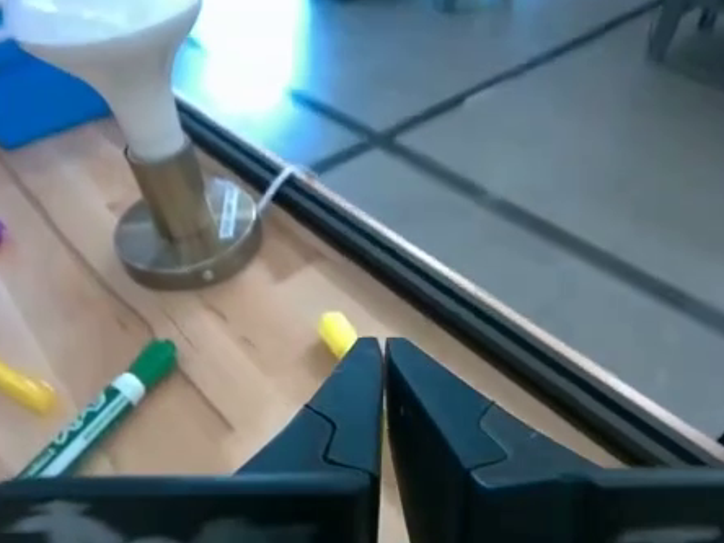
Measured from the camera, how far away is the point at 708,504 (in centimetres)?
3.6

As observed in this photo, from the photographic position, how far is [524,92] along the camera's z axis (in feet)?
7.918

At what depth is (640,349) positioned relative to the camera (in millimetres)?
1388

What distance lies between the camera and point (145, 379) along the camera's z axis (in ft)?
0.906

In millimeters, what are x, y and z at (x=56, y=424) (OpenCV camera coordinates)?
(-160, 80, 270)

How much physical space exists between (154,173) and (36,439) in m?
0.159

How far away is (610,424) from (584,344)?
4.050ft

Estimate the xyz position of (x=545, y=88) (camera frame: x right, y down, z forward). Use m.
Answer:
(0.825, -0.823, 2.422)

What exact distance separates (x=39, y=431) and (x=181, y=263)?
0.402ft

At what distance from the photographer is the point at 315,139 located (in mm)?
2139

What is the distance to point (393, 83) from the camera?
97.84 inches

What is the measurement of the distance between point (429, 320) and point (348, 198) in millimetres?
1563

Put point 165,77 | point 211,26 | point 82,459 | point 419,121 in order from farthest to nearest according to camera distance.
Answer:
point 211,26, point 419,121, point 165,77, point 82,459

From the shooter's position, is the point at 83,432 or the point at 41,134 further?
the point at 41,134

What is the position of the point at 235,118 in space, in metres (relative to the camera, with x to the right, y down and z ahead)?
(-0.545, -0.661, 2.270)

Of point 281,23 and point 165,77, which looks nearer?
point 165,77

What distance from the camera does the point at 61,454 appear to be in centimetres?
24.2

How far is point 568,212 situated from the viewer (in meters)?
1.786

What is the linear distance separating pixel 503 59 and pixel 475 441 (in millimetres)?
2887

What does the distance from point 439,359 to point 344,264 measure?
9.5cm

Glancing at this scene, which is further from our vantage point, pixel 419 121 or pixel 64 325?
pixel 419 121

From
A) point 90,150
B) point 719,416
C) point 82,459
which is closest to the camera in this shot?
point 82,459

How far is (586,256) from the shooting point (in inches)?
64.41
